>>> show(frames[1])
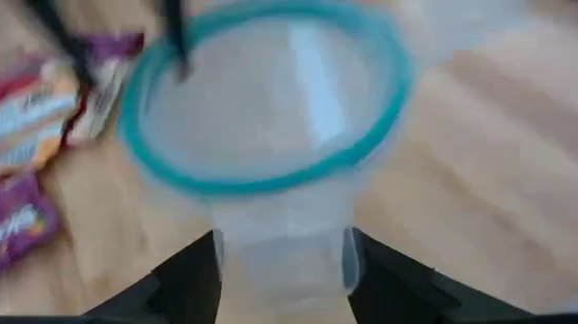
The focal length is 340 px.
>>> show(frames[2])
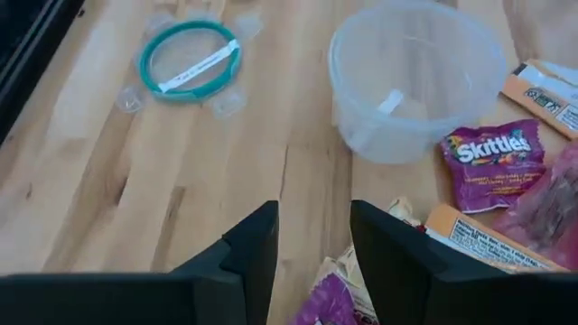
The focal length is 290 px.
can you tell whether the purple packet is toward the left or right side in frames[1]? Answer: left
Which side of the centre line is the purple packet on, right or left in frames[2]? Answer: right
